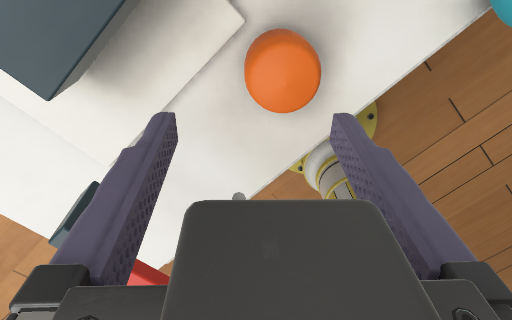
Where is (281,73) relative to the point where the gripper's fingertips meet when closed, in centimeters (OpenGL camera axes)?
(1.7, 3.8, -3.8)

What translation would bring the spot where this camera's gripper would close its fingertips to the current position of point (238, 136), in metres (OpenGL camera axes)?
(-0.015, 0.004, -0.118)

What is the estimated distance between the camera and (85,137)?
0.905ft

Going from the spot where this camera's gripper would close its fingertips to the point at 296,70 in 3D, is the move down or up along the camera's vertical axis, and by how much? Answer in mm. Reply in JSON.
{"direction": "up", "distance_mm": 40}

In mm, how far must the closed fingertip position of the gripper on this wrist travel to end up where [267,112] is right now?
110

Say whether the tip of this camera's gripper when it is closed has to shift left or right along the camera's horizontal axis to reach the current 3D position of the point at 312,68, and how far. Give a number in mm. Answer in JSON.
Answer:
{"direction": "right", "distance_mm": 38}

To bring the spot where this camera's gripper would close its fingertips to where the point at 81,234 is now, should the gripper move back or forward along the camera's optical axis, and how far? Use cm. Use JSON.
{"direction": "back", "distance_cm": 8.1}

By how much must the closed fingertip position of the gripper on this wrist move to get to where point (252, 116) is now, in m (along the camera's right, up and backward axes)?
(-0.002, 0.020, -0.109)

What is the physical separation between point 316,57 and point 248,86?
0.05 meters

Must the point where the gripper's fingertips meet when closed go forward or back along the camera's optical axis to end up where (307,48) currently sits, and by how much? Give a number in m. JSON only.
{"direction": "forward", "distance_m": 0.037}

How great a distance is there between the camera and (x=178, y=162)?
0.977 ft

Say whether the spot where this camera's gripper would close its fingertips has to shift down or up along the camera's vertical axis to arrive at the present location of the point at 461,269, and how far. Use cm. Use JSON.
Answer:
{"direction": "down", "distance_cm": 4.4}

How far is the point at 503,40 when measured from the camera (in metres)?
1.08

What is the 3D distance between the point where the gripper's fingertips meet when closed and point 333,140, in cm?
4.1

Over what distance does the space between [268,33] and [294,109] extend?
5.6cm

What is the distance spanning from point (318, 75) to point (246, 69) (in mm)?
48

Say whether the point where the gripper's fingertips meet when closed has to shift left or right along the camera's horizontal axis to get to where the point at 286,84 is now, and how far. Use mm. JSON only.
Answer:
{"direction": "right", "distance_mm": 20}

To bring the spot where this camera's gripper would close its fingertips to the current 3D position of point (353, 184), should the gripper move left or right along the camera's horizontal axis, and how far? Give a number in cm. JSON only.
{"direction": "right", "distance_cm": 4.2}

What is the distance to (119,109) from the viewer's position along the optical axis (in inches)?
10.39

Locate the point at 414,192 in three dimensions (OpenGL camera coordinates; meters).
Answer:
(0.053, -0.011, -0.107)
